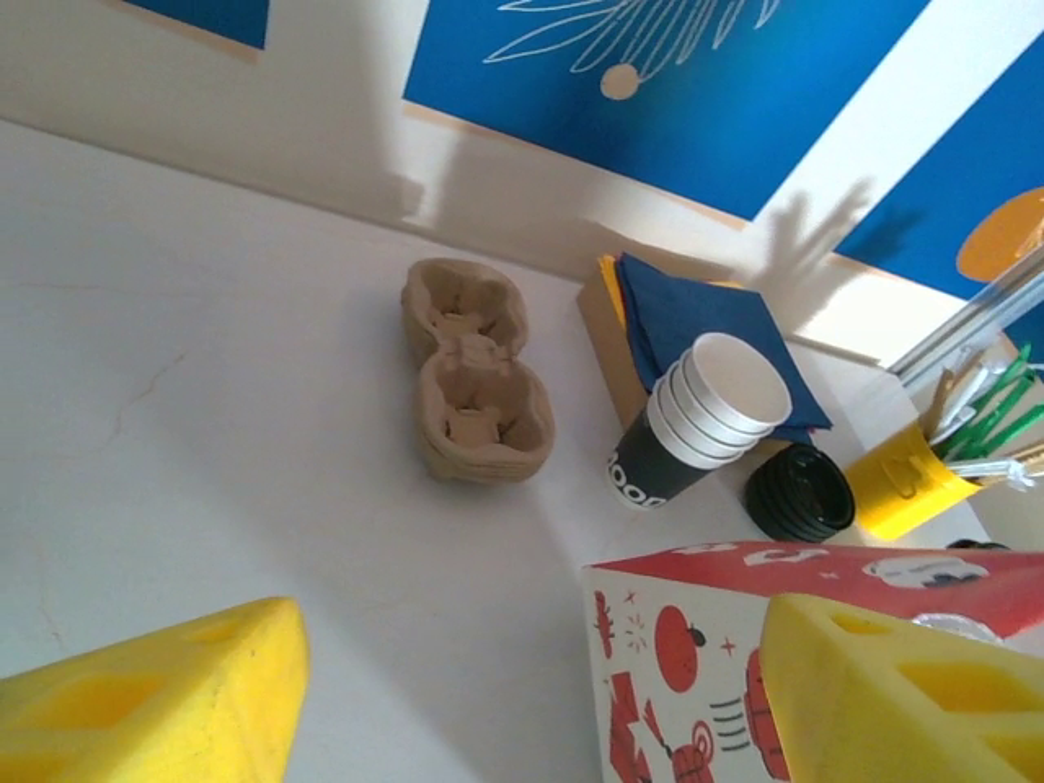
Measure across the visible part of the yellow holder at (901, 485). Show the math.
Real span: about 8.6 cm
Edge pixels: (882, 444), (927, 520)
Span in pixels = sqrt((927 - 882)^2 + (520 - 444)^2) = 88 px
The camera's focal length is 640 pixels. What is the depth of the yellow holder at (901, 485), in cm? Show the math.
Distance from the camera = focal length * real span / span in pixels = 640 * 8.6 / 88 = 62.5 cm
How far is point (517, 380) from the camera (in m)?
0.526
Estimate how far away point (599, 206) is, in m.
0.714
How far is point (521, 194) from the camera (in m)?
0.695
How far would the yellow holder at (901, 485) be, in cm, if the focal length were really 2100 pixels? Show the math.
Distance from the camera = focal length * real span / span in pixels = 2100 * 8.6 / 88 = 205.2 cm
